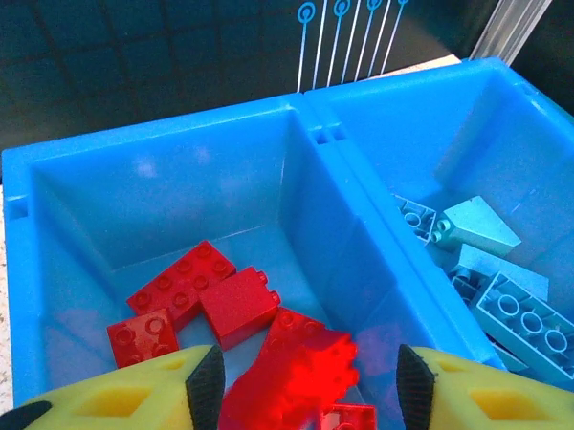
If the light blue legos seen at (521, 320) and the blurred red brick seen at (288, 396) swapped places, would the light blue legos seen at (521, 320) end up farther left in the picture?
Answer: yes
Which way would a fan aimed from the blurred red brick seen at (288, 396) at the light blue legos seen at (521, 320) push the air, right or left as seen by the camera?
Answer: right
